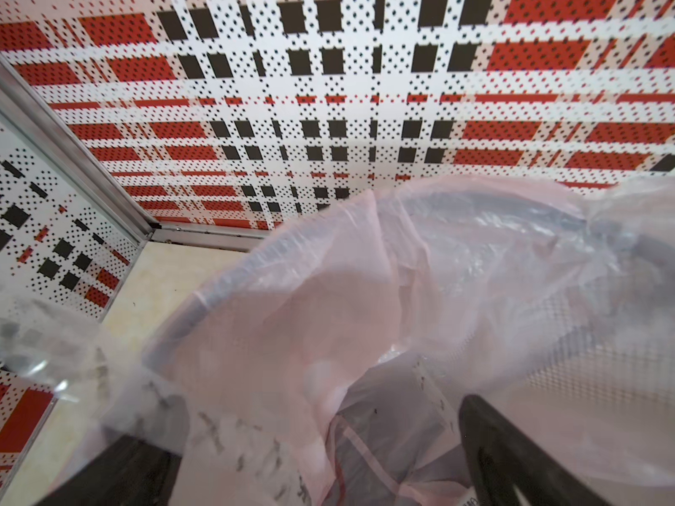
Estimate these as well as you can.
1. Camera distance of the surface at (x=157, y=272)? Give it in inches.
16.7 inches
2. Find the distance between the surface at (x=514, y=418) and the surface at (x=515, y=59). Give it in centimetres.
25.4 centimetres
